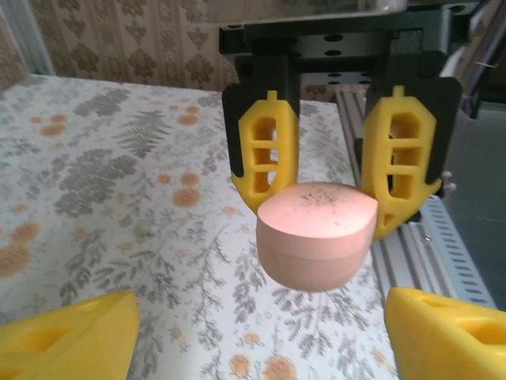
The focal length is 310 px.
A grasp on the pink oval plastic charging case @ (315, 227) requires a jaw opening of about 4.1 centimetres.
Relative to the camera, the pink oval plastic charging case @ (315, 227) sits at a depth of 10.0 centimetres.
